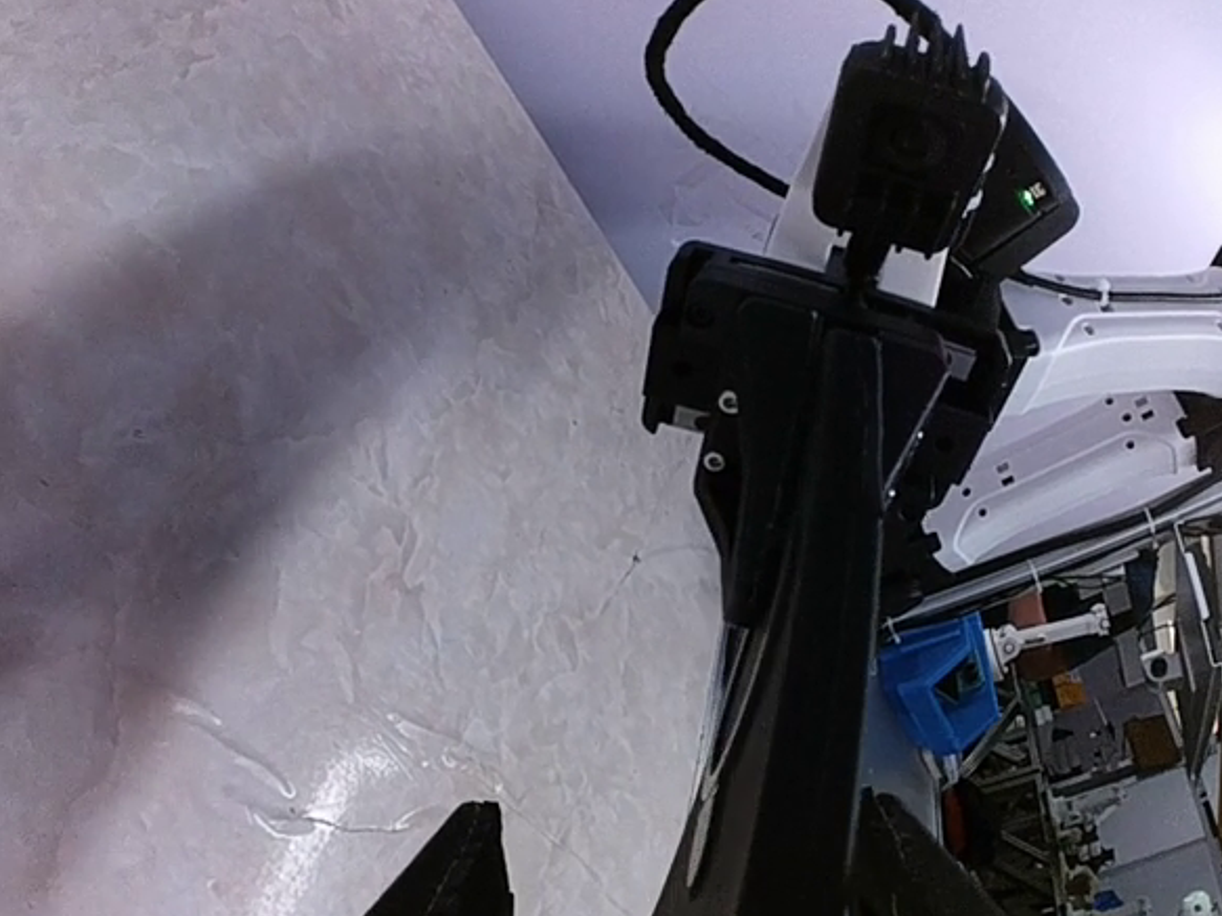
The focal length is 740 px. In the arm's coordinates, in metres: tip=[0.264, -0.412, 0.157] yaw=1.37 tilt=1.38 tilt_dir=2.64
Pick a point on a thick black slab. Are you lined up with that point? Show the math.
Thick black slab: pixel (801, 657)
Where the gripper would land, going straight down: (210, 869)
Offset right in the image ≈ -0.007 m (as if seen from straight overhead; perspective puts the point's pixel right of the landing spot)
Offset up in the image ≈ 0.018 m
Image right, in the arm's axes = (cos(yaw), sin(yaw)) = (cos(1.37), sin(1.37)) = (0.199, 0.980)
Image up, in the arm's axes = (-sin(yaw), cos(yaw)) = (-0.980, 0.199)
Move = offset right · image right + offset up · image up = -0.007 · (0.199, 0.980) + 0.018 · (-0.980, 0.199) = (-0.019, -0.003) m
New position = tip + move = (0.264, -0.412) + (-0.019, -0.003) = (0.245, -0.415) m
Length of the move = √((-0.019)² + (-0.003)²) = 0.019 m
Lined up (within 0.02 m)? 0.019 < 0.02, so yes
